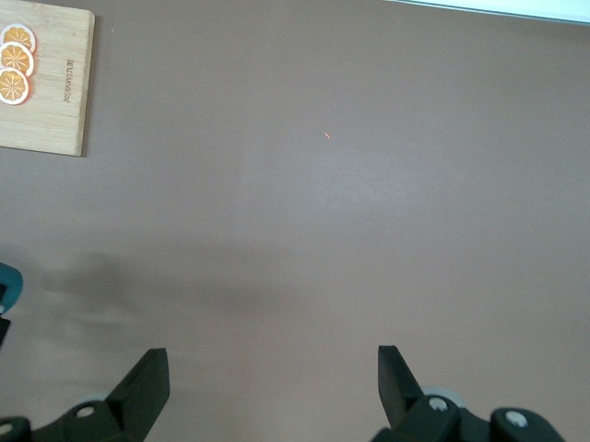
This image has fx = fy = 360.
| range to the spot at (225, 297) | 23.9 in. |
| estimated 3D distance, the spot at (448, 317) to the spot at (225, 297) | 15.1 in. |
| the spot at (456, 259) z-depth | 23.8 in. |
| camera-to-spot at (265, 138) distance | 23.3 in. |
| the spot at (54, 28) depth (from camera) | 22.3 in. |
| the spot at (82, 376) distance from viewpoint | 24.2 in. |
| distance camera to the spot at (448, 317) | 24.1 in. |
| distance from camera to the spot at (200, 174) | 23.5 in. |
